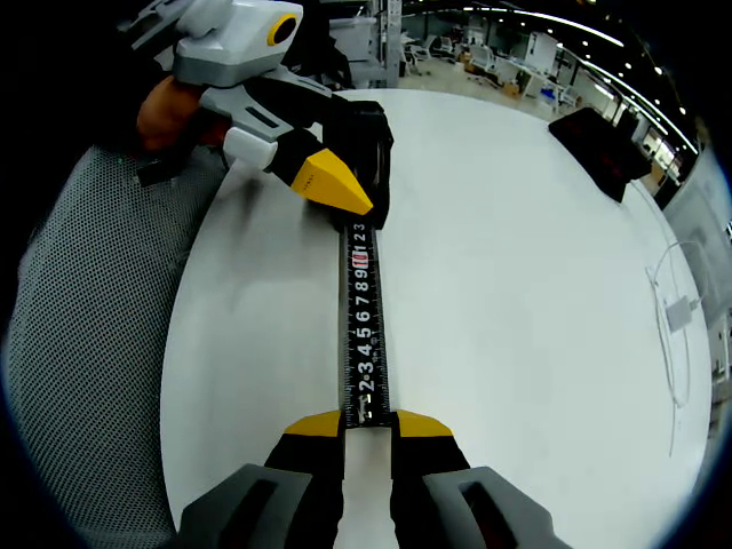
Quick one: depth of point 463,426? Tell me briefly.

The range from the camera to point 463,426 is 12.2 centimetres.

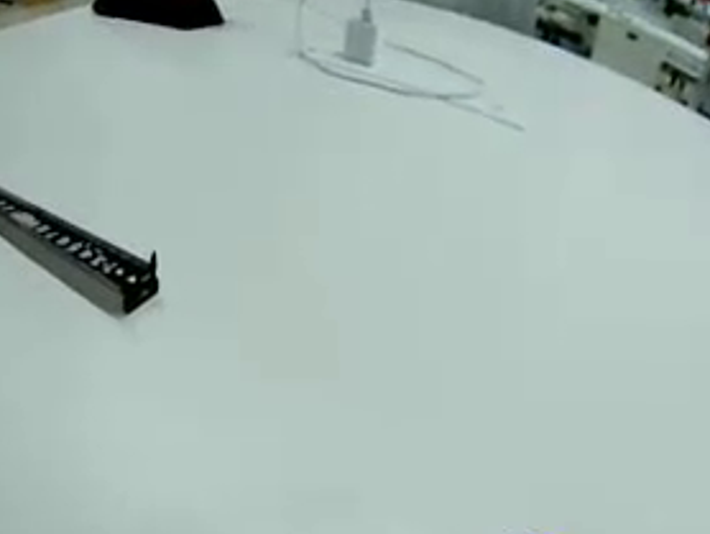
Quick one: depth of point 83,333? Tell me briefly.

The range from the camera to point 83,333 is 22.7 centimetres.

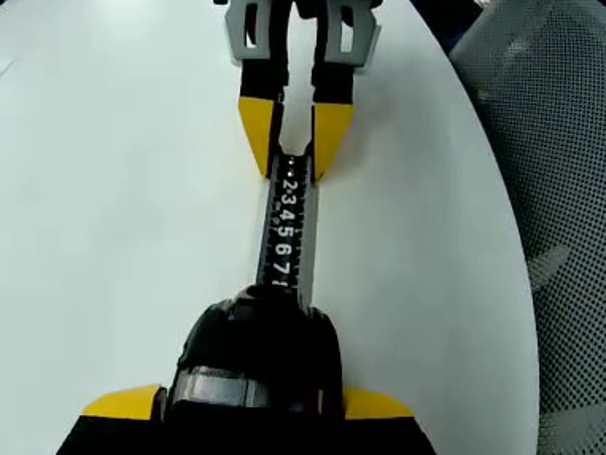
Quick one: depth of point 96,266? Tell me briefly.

The range from the camera to point 96,266 is 17.5 centimetres.

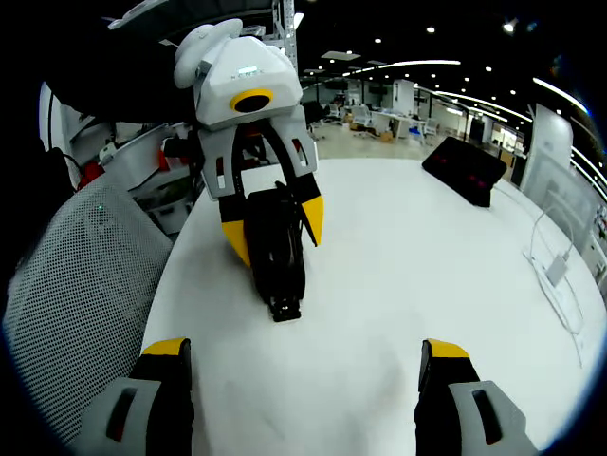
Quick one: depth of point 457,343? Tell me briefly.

The range from the camera to point 457,343 is 12.9 centimetres.

